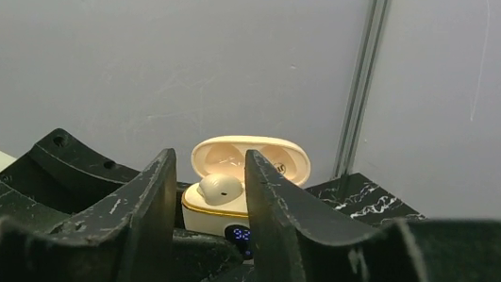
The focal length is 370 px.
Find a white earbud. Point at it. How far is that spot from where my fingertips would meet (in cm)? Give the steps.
Where the fingertips would meet: pixel (207, 157), depth: about 14.9 cm
White earbud: pixel (220, 189), depth: about 15.0 cm
Forward = object depth - fingertip depth = 15.0 - 14.9 = 0.1 cm
Right of the fingertips: about 0.5 cm
Down from the fingertips: about 1.3 cm
Distance = sqrt(forward^2 + right^2 + down^2) = sqrt(0.1^2 + 0.5^2 + 1.3^2) = 1.4 cm
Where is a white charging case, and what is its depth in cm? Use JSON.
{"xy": [218, 156], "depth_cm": 16.7}
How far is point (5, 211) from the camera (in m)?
0.16
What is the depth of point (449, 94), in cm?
67.7
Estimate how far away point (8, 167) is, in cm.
18.9
